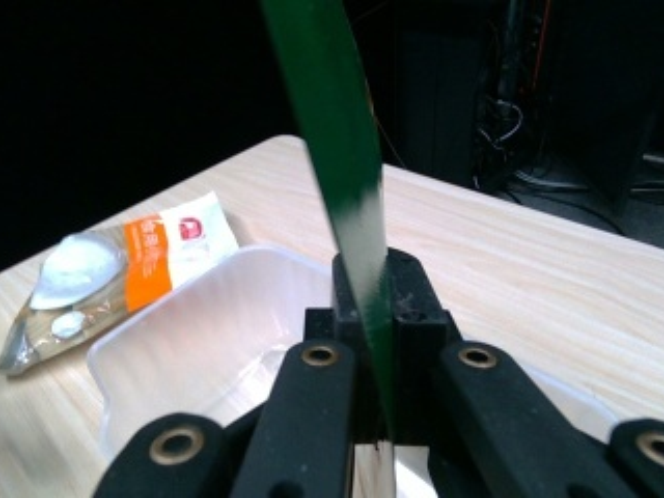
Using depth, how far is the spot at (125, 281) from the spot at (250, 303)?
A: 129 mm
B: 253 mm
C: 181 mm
A
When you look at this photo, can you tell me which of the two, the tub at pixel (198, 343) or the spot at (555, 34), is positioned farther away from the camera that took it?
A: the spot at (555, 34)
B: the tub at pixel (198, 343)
A
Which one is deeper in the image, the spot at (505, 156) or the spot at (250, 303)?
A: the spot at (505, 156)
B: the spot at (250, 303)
A
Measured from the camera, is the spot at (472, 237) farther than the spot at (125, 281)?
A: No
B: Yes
B
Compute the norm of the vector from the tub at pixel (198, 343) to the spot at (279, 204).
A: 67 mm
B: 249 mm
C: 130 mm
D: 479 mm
B
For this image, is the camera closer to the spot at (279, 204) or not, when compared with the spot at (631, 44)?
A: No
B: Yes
B
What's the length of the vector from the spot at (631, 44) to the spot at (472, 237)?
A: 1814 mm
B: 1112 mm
B
